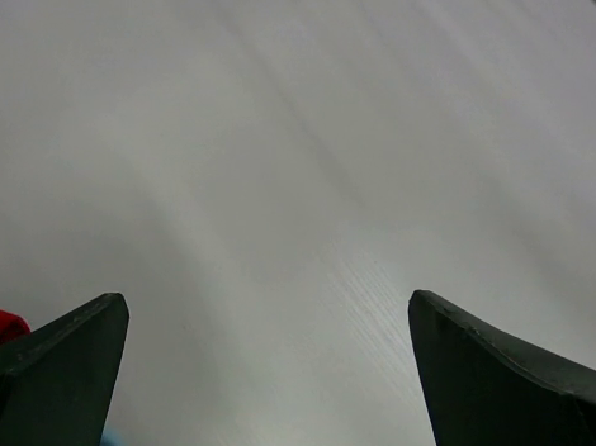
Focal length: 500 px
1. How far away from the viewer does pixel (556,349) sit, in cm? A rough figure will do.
51
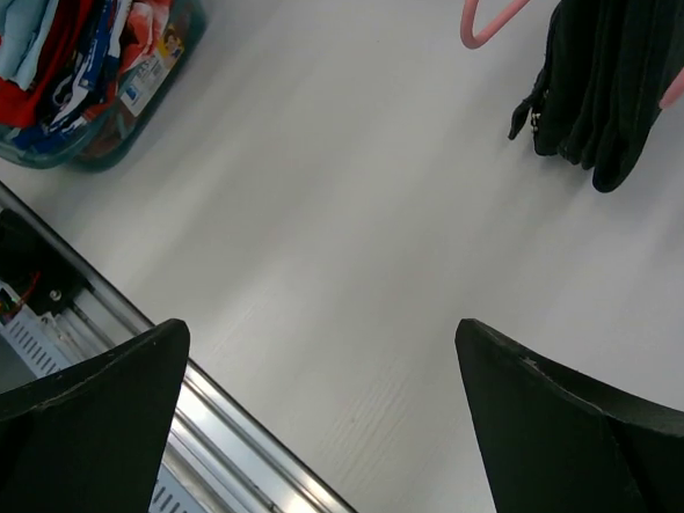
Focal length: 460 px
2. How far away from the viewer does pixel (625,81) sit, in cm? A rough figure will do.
29
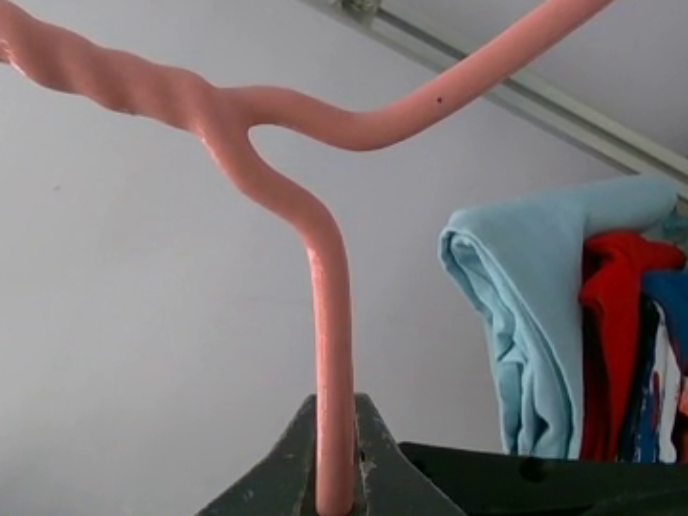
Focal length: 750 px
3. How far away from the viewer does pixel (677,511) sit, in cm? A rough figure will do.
19
